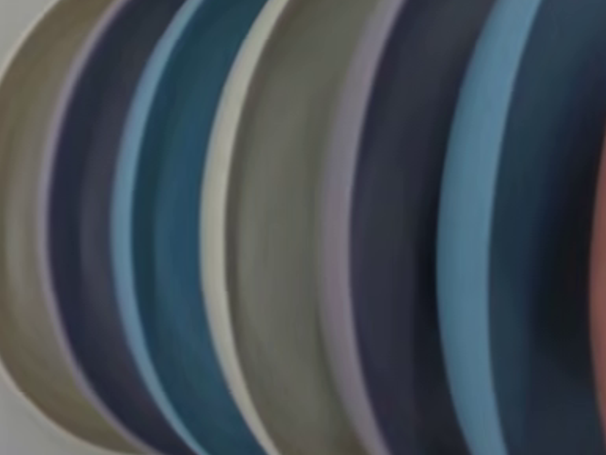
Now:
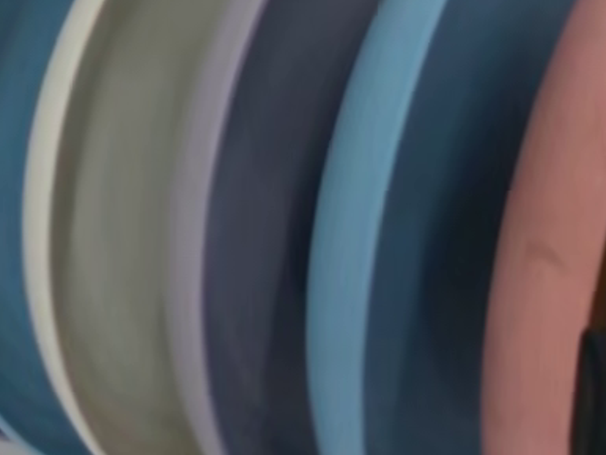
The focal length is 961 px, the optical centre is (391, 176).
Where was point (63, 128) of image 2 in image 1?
[230, 203]
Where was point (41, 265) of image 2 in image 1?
[225, 318]
